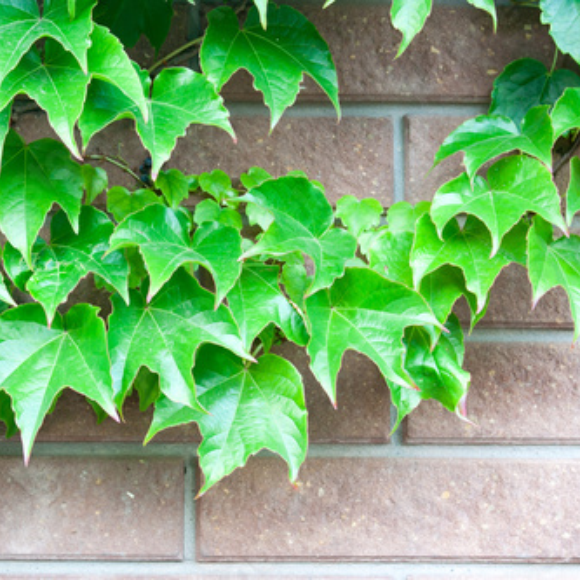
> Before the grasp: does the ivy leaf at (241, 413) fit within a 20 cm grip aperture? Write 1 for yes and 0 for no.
1
